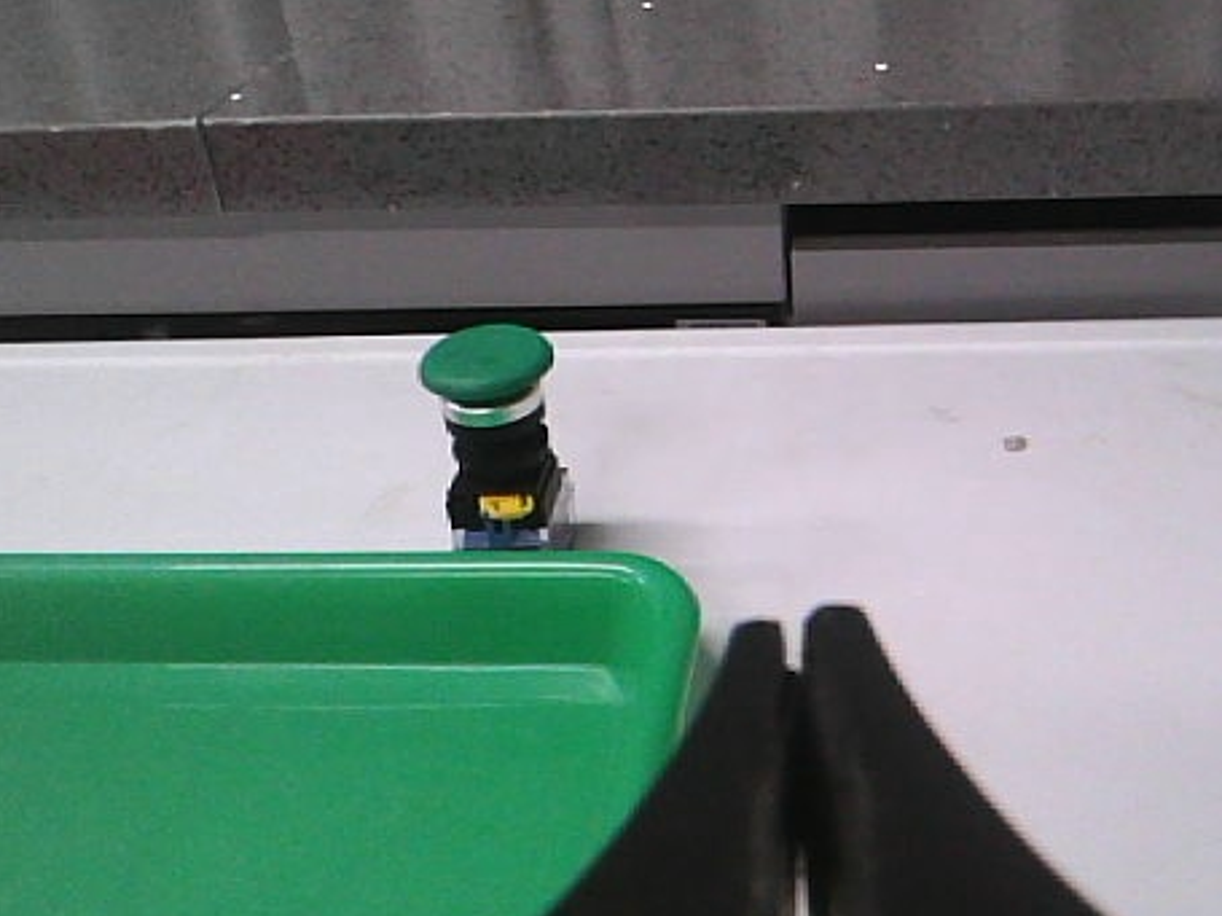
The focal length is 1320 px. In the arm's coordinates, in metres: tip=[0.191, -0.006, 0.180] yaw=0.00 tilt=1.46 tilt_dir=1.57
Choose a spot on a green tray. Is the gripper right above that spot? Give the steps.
Green tray: pixel (286, 788)
Where the gripper would land: below the image
Gap right in the image ≈ -0.139 m
Gap up in the image ≈ 0.163 m
Image right, in the arm's axes = (cos(yaw), sin(yaw)) = (cos(0.00), sin(0.00)) = (1.000, 0.000)
Image up, in the arm's axes = (-sin(yaw), cos(yaw)) = (0.000, 1.000)
Move = gap right * image right + gap up * image up = -0.139 * (1.000, 0.000) + 0.163 * (0.000, 1.000) = (-0.139, 0.163) m
Goal = tip + move = (0.191, -0.006) + (-0.139, 0.163) = (0.052, 0.157) m
Length of the move = sqrt((-0.139)^2 + 0.163^2) = 0.214 m
Lined up (within 0.02 m)? 0.214 >= 0.02, so no
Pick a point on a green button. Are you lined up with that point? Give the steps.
Green button: pixel (482, 363)
Where the gripper would land: below the image
Gap right in the image ≈ -0.095 m
Gap up in the image ≈ 0.245 m
Image right, in the arm's axes = (cos(yaw), sin(yaw)) = (cos(0.00), sin(0.00)) = (1.000, 0.000)
Image up, in the arm's axes = (-sin(yaw), cos(yaw)) = (0.000, 1.000)
Move = gap right * image right + gap up * image up = -0.095 * (1.000, 0.000) + 0.245 * (0.000, 1.000) = (-0.095, 0.245) m
Goal = tip + move = (0.191, -0.006) + (-0.095, 0.245) = (0.096, 0.239) m
Length of the move = sqrt((-0.095)^2 + 0.245^2) = 0.263 m
Lined up (within 0.02 m)? 0.263 >= 0.02, so no
